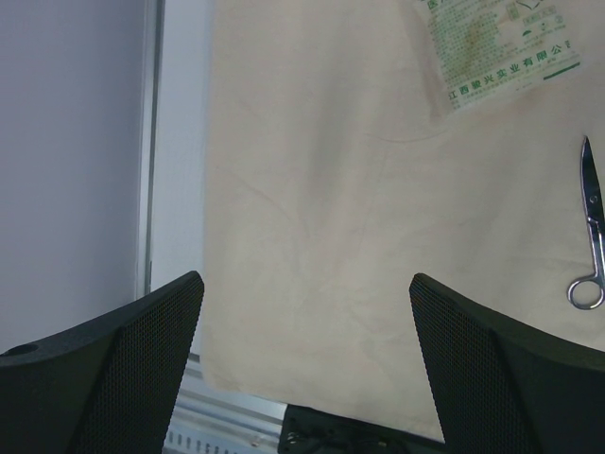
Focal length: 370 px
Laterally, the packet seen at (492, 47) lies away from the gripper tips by 11.6 cm to the right.
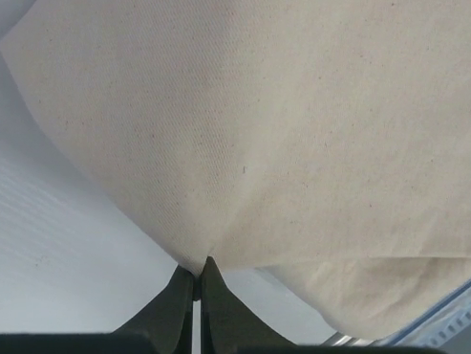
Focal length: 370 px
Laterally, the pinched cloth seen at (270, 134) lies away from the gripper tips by 2.8 cm to the right.
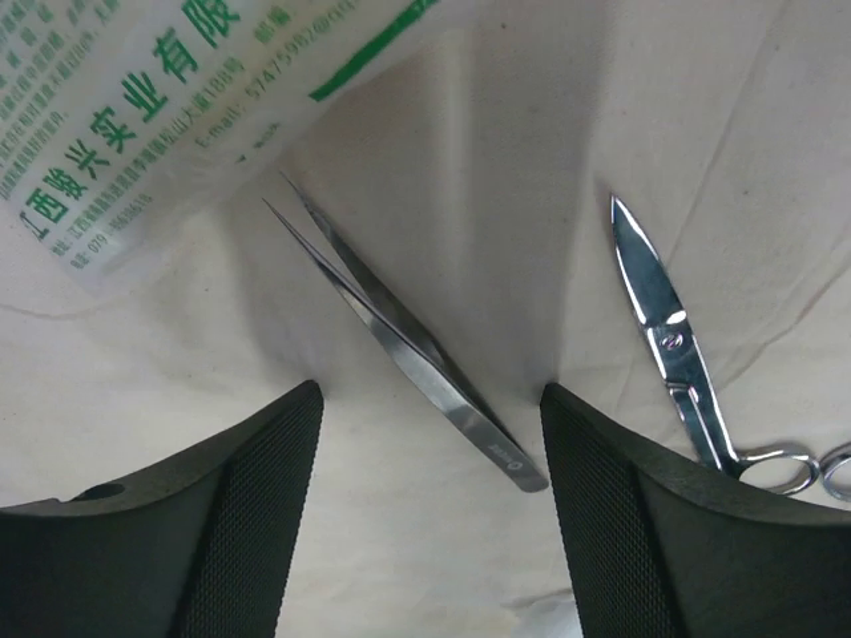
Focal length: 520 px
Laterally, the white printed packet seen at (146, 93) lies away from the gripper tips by 3.5 cm to the left.
